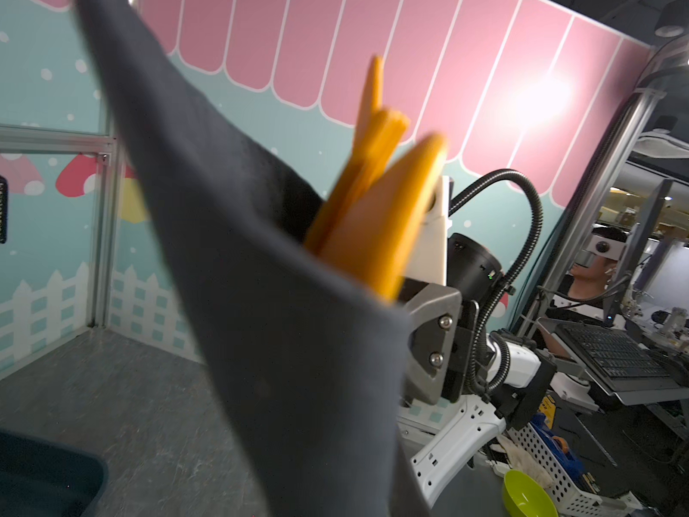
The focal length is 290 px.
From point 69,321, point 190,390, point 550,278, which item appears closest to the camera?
point 550,278

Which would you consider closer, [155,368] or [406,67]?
[406,67]

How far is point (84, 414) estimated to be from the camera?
571mm

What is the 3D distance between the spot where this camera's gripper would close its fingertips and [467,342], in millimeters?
116

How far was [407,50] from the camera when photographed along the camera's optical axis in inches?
21.90

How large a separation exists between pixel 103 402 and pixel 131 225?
0.369 metres

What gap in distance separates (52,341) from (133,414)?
11.86 inches

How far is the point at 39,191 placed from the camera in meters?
0.572

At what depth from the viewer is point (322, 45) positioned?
22.50 inches

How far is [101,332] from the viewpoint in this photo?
0.753 m

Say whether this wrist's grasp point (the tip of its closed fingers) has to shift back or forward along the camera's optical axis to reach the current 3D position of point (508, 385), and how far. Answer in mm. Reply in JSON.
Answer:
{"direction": "forward", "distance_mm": 290}

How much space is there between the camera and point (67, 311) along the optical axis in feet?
2.360

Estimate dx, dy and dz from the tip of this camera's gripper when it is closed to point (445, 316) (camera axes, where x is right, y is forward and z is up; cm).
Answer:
(5.8, 7.6, 1.6)

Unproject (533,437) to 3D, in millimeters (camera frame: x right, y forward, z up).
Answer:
(49, 74, -43)

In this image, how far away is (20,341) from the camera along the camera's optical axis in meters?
0.637

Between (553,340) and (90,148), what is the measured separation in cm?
105.2

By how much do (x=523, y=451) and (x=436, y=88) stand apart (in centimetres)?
63.1

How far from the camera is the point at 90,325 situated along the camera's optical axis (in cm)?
78.5

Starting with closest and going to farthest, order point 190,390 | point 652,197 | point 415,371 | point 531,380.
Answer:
point 415,371 < point 531,380 < point 652,197 < point 190,390

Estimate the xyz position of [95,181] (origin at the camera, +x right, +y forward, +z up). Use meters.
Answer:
(-0.562, 0.675, 0.164)

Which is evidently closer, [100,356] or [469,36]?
[469,36]

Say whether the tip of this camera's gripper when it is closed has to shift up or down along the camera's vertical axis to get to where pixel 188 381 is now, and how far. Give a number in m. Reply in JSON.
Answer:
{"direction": "down", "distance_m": 0.221}

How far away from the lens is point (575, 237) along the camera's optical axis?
1.957ft

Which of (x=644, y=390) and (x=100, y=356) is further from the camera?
(x=100, y=356)

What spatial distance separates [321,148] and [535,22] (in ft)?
1.537

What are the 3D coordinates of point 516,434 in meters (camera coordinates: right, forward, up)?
(0.050, 0.082, -0.047)

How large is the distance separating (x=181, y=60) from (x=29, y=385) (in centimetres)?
67.0
